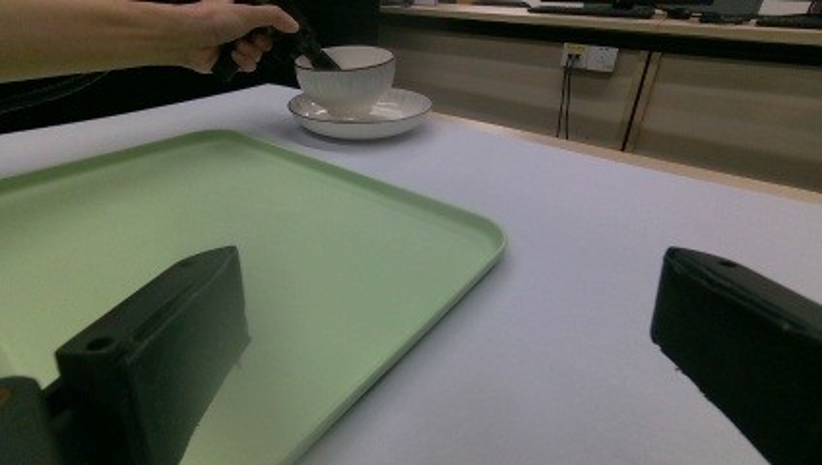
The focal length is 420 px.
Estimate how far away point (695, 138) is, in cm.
133.6
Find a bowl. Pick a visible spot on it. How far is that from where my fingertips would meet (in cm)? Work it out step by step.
Where the fingertips would meet: pixel (443, 256), depth: about 11.2 cm
Bowl: pixel (346, 92), depth: about 47.8 cm
Ahead = object depth - fingertip depth = 47.8 - 11.2 = 36.6 cm
Right of the fingertips: about -8.2 cm
Down from the fingertips: about -16.6 cm
Total distance = sqrt(ahead^2 + right^2 + down^2) = sqrt(36.6^2 + (-8.2)^2 + (-16.6)^2) = 41.0 cm
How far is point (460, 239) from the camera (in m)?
0.306
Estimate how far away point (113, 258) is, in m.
0.279
